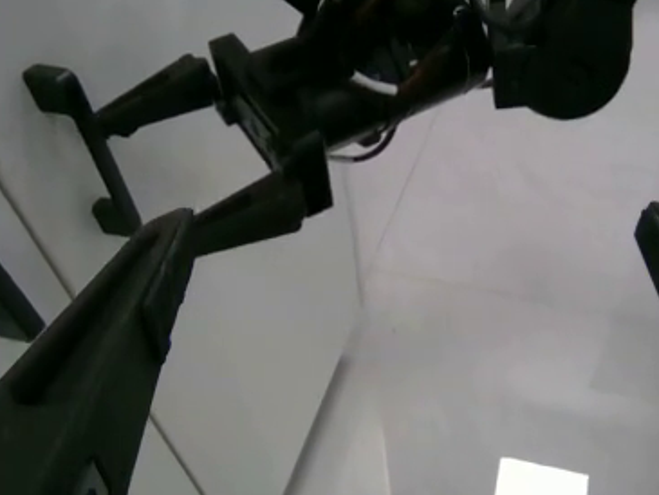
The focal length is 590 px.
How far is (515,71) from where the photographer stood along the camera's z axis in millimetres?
300

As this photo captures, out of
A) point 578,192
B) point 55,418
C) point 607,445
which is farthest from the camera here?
point 578,192

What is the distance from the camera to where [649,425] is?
0.741m

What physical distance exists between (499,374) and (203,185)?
53.8 cm

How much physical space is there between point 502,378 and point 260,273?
421 mm

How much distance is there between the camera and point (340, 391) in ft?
2.752

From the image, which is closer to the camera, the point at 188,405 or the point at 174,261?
the point at 174,261

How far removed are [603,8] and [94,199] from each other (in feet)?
0.985

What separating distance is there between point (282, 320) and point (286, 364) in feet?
0.180

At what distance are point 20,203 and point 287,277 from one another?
34.5cm

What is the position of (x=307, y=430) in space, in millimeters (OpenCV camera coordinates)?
(-26, 227, 734)

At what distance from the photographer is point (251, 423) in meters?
0.604

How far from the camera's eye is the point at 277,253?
61.3cm

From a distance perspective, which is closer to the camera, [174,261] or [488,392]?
[174,261]

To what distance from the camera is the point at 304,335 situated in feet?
2.299

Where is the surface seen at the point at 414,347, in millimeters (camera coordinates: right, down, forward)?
(125, 148, 868)

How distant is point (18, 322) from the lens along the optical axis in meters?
0.288

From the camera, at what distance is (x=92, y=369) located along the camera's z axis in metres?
0.090

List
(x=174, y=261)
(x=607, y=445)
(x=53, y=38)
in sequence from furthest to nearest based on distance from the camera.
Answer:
(x=607, y=445) → (x=53, y=38) → (x=174, y=261)

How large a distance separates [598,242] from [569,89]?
72.5 cm

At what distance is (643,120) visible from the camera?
1.158 meters

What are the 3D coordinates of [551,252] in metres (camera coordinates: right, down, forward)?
(0.366, 0.007, 0.954)

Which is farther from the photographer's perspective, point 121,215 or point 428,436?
point 428,436
